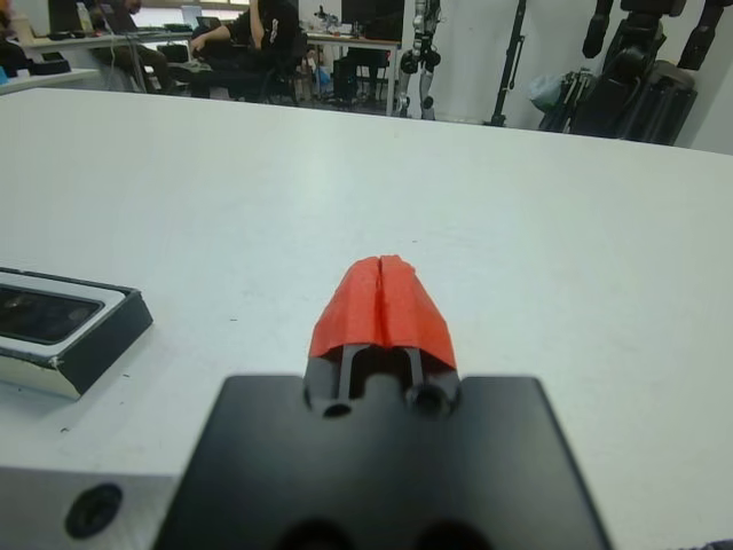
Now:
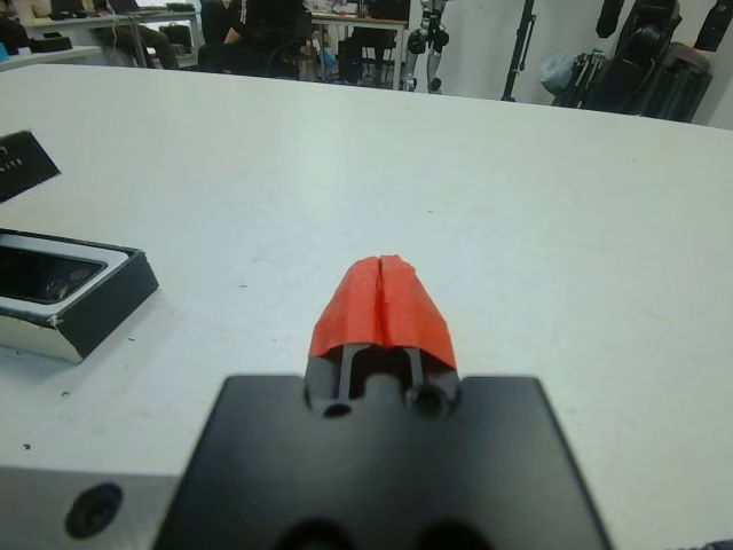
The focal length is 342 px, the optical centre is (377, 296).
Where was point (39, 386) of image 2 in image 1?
[40, 423]
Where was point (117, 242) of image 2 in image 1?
[113, 281]
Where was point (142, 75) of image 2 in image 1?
[141, 101]
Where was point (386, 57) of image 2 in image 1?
[380, 76]
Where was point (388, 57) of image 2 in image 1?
[382, 76]
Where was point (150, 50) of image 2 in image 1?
[148, 69]
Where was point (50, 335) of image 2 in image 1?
[51, 374]
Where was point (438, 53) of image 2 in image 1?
[430, 72]
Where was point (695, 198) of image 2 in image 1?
[671, 223]
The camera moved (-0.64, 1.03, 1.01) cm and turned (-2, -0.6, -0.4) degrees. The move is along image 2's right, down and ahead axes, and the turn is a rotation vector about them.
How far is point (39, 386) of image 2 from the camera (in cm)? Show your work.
Match in image 1: (40, 423)
Lens distortion: too large to triangulate
Depth ~ 11.7 cm
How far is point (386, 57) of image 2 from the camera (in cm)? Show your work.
Match in image 1: (380, 76)
Lens distortion: small
Without the rotation = (380, 76) rotated by (2, 0.6, 0.4) degrees = (385, 59)
Parallax in y = 59 - 57 = 2 px, too small to triangulate
Depth ~ 335.7 cm
